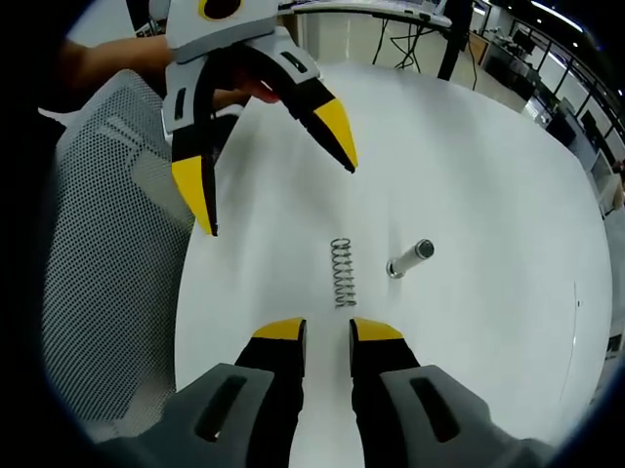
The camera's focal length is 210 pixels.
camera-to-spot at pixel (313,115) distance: 10.8 centimetres.
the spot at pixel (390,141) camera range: 21.5 centimetres.
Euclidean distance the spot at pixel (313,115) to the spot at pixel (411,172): 13.4 centimetres.
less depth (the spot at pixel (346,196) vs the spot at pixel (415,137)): The spot at pixel (346,196).
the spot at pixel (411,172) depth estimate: 19.7 centimetres.
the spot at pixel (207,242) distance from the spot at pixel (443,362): 23.7 centimetres.
